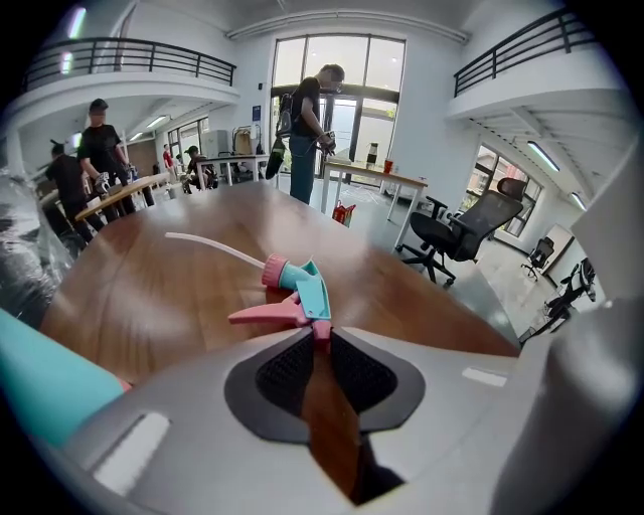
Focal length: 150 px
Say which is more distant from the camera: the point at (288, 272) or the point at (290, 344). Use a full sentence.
Out of the point at (288, 272) and the point at (290, 344), the one further from the camera is the point at (288, 272).
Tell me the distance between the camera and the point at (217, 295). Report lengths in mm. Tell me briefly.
The camera depth at the point at (217, 295) is 126 mm.
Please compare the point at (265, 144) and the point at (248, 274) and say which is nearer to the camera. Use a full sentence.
Of the point at (265, 144) and the point at (248, 274), nearest the camera position is the point at (248, 274).
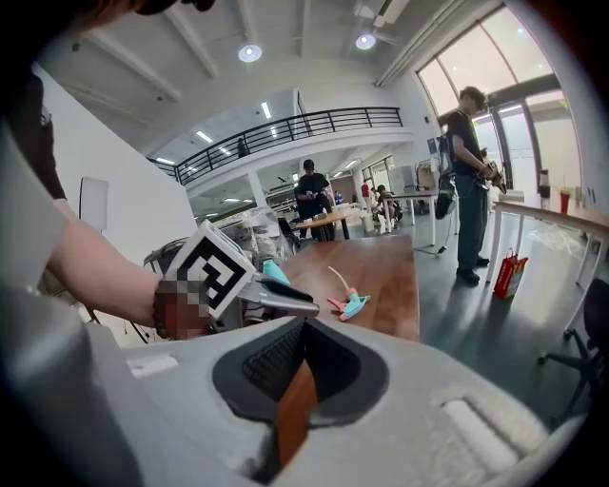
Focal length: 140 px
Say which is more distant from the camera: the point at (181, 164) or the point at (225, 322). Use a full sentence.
Out of the point at (181, 164) and the point at (225, 322), the one further from the camera is the point at (181, 164).
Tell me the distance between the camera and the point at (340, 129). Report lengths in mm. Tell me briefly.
The camera depth at the point at (340, 129) is 3469 mm.
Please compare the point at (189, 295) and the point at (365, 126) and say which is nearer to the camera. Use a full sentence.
Of the point at (189, 295) and the point at (365, 126), nearest the camera position is the point at (189, 295).
